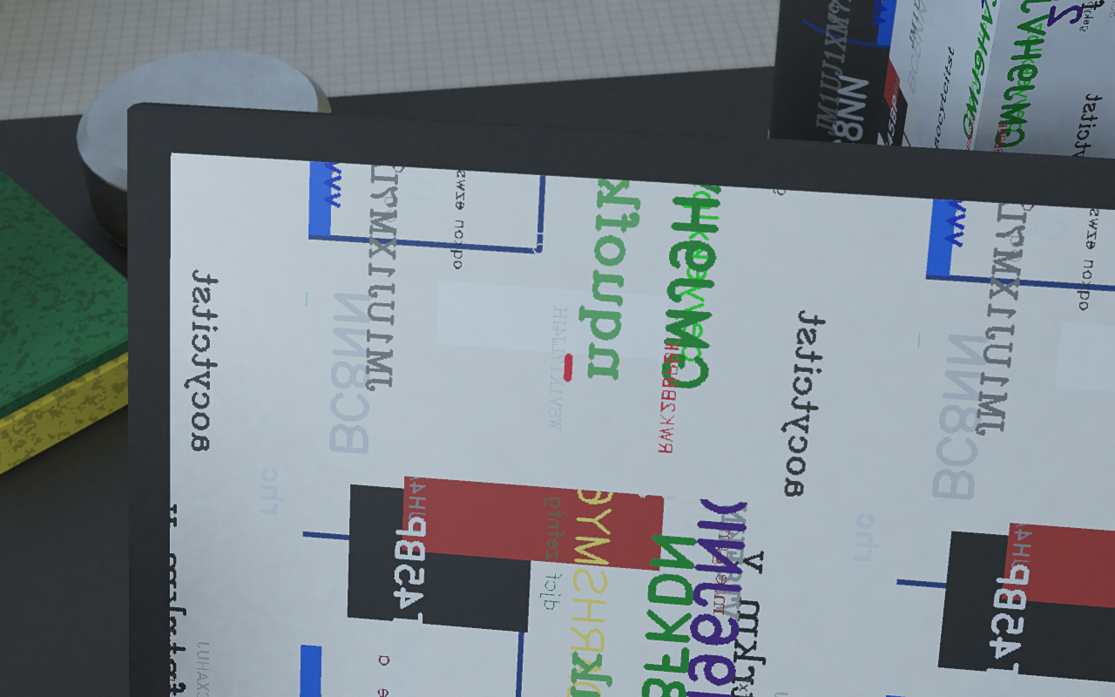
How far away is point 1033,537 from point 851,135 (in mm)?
205

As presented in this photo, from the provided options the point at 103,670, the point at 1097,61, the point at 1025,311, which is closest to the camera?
the point at 1025,311

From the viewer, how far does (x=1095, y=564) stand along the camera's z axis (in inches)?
13.42

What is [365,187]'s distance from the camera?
34.0 cm

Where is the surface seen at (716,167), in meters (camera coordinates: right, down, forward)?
(0.030, -0.035, 0.333)

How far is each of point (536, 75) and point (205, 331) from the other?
5.199ft

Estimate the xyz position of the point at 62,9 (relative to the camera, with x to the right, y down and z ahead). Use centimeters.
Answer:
(-57.4, -39.3, 201.8)

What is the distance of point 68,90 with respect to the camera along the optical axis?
189.3cm

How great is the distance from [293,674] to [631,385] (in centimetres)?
9.5

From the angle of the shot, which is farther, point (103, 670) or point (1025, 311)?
point (103, 670)

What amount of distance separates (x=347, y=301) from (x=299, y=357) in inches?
0.61

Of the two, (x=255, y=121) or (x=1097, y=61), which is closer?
(x=255, y=121)

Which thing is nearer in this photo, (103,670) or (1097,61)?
(1097,61)

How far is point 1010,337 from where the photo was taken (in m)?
0.333

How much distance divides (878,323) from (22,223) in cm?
32.3

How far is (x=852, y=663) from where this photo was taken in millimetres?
350

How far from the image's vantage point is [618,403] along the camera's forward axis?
0.344 m

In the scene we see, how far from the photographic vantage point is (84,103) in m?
1.874

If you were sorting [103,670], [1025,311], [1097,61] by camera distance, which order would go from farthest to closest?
1. [103,670]
2. [1097,61]
3. [1025,311]

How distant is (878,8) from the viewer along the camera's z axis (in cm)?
49.0

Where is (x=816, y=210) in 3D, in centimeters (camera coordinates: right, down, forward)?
(4.9, -2.6, 33.2)

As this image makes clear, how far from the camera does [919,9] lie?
1.396ft

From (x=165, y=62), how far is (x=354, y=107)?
0.074m
